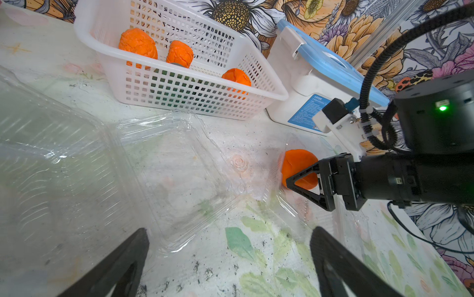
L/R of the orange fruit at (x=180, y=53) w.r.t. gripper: Left.
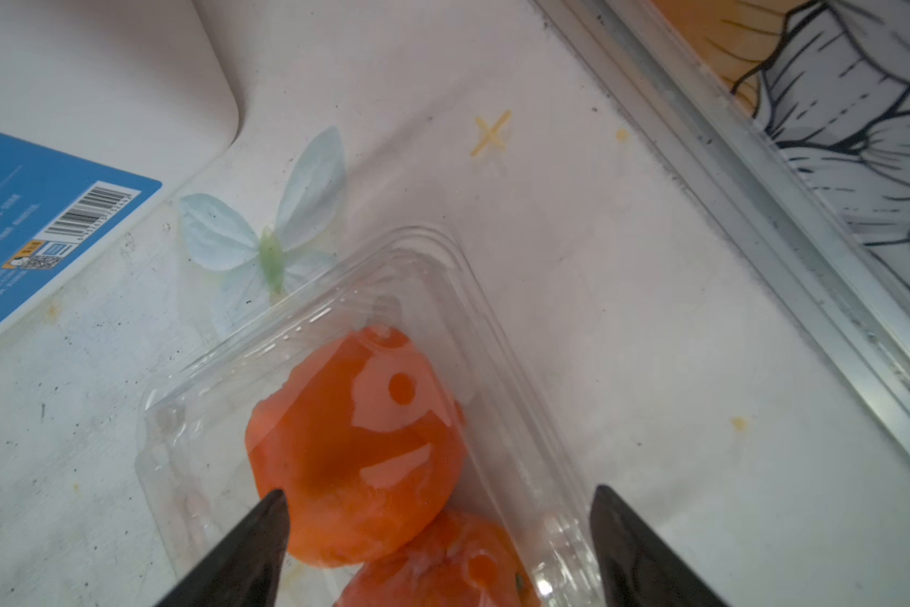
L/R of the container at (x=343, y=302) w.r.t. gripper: Left.
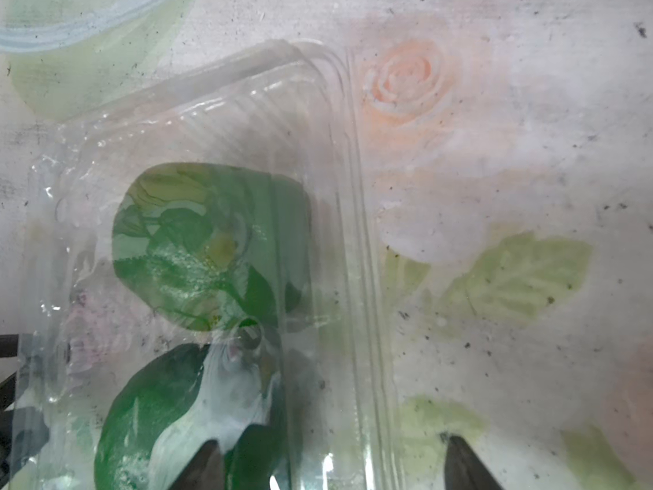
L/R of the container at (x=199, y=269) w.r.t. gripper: Left.
